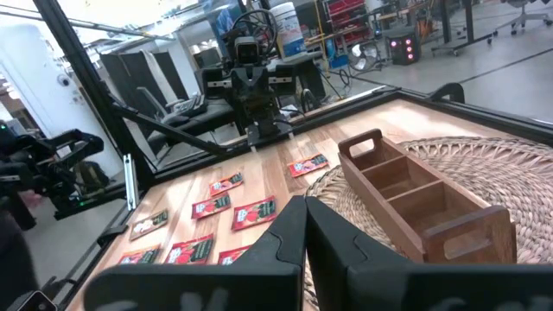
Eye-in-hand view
**How big is the sideways gap from the hand to the wooden tray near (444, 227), and which way?**
Right: 0.123 meters.

**How far forward of the tool tip is the wooden tray, along the tool axis?**
0.094 meters.

**Vertically, in the tool's frame, how far is it from the tool tip's line to the wooden tray?**
Down: 0.075 meters.

